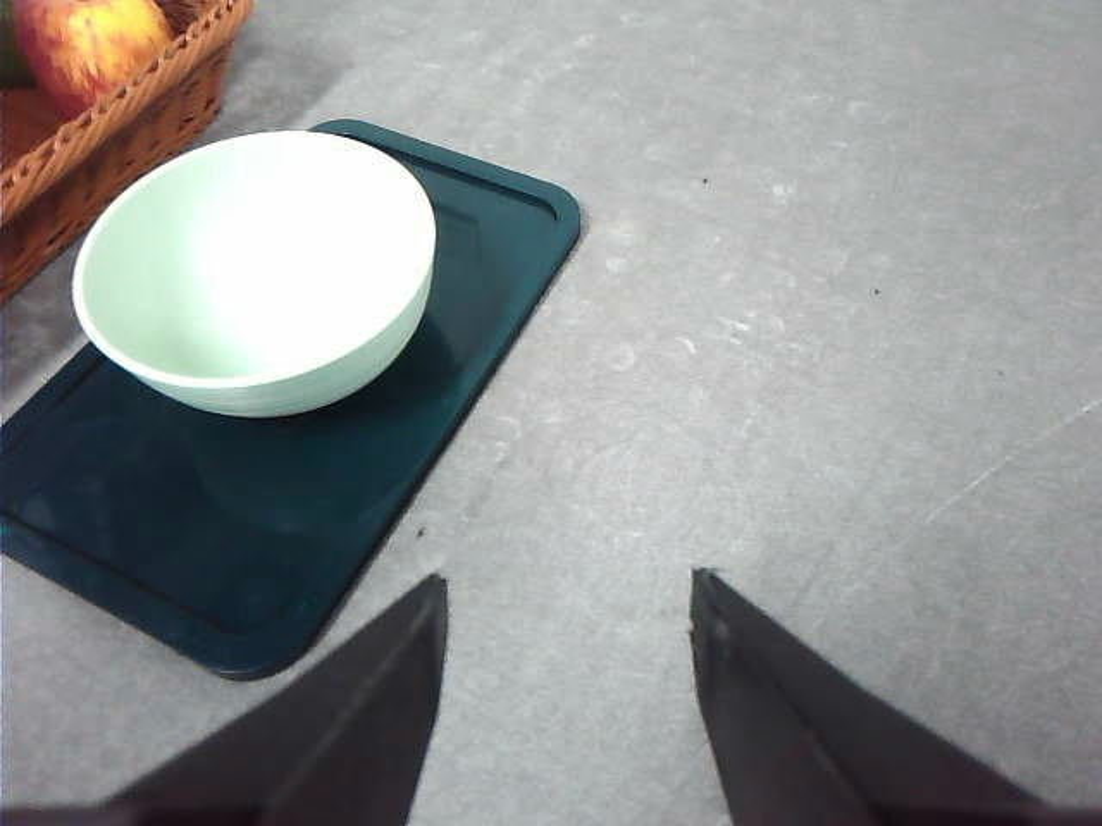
**Question:** Based on the photo, is the bowl at [253, 279] too wide to grip with fingers that open to 6.7 inches? (Y/N)
**Answer:** N.

**Question:** The bowl at [253, 279] won't move. To reach it, does the tray at [219, 532] go up or down in the image?
**Answer:** up

**Question:** With the wrist camera held in place, toward which side should the bowl at [253, 279] be moved to centre it horizontally in the image?
**Answer:** right

